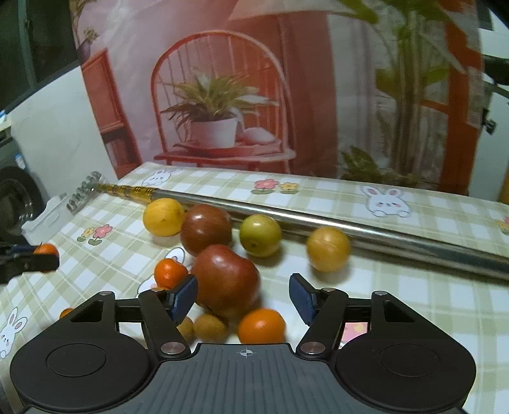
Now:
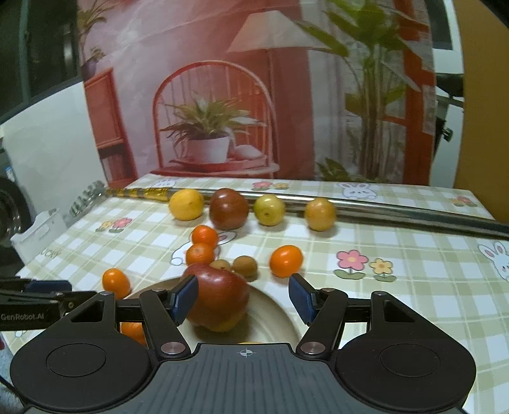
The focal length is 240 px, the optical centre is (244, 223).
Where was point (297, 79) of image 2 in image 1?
[315, 49]
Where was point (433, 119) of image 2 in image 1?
[479, 109]
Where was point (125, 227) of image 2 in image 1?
[104, 238]
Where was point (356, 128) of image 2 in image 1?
[388, 112]
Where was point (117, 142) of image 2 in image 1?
[118, 126]
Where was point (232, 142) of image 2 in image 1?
[240, 124]
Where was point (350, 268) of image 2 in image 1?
hidden
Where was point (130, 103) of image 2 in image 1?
[127, 84]
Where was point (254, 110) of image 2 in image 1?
[264, 87]
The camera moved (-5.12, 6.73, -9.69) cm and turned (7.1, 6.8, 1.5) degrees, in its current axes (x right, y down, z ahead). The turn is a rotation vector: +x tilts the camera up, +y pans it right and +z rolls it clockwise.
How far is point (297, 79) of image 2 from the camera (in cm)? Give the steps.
Match in image 1: (315, 49)
Lens distortion: too large to triangulate
Estimated depth ~ 55.7 cm
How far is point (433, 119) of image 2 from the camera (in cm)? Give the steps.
Match in image 1: (479, 109)
Lens distortion: too large to triangulate
Estimated depth ~ 48.4 cm
